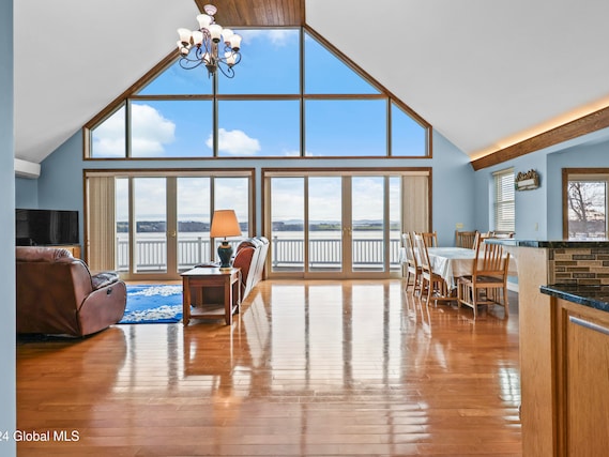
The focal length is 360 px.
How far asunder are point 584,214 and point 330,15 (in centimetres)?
510

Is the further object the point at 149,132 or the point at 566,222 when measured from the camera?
the point at 149,132

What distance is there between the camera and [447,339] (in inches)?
135

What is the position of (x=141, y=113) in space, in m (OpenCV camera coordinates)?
(-3.31, -2.33, 7.46)

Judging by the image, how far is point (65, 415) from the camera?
2175mm

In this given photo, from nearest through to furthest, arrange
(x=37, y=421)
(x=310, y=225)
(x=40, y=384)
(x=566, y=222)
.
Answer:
(x=37, y=421)
(x=40, y=384)
(x=566, y=222)
(x=310, y=225)

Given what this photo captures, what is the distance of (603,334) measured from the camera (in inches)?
45.7

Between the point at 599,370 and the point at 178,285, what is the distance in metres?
6.57

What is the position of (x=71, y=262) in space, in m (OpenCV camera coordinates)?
(-2.14, 0.32, 3.39)

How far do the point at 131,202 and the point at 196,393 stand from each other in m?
6.07

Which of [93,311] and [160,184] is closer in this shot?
[93,311]

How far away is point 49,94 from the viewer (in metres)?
6.06

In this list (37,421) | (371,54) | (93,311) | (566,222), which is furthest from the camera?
(371,54)

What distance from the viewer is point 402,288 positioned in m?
6.21

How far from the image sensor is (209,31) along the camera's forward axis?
446cm

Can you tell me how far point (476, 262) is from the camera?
435cm

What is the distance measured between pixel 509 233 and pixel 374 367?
4501 mm

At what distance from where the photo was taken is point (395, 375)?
265 cm

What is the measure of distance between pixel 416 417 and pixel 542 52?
402 centimetres

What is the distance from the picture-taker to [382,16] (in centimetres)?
512

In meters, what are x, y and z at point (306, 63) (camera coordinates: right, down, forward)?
(0.05, -3.33, 7.33)

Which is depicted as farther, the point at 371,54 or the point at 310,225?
the point at 310,225

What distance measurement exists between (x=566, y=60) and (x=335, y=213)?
4478mm
